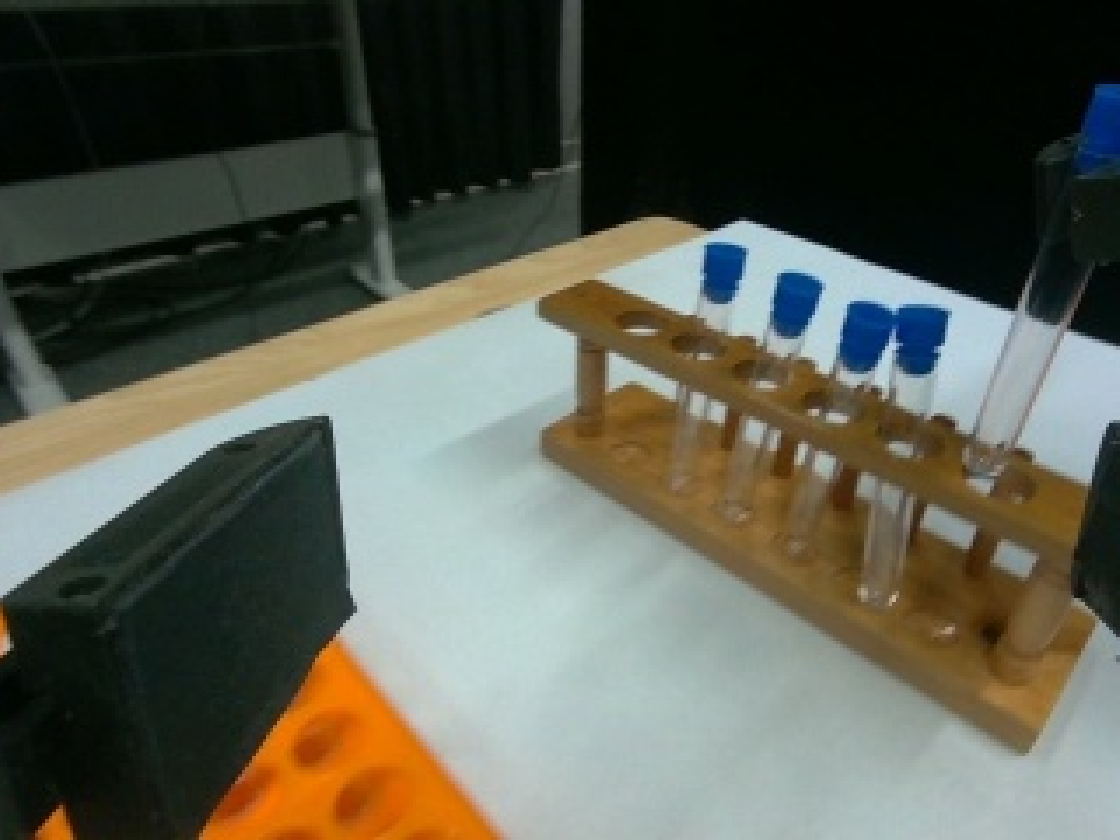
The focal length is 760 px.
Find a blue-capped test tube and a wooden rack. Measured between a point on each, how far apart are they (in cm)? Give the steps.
Blue-capped test tube: at (722, 253), depth ≈ 28.2 cm
Wooden rack: at (995, 666), depth ≈ 26.3 cm
Gap in the image plane ≈ 17.4 cm
Depth gap = 28.2 − 26.3 = 1.9 cm
Distance = √(gap in the image plane² + depth gap²) = √(17.4² + 1.9²) = 17.5 cm
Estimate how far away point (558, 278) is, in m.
0.599
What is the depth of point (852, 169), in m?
1.149
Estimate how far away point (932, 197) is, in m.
1.046
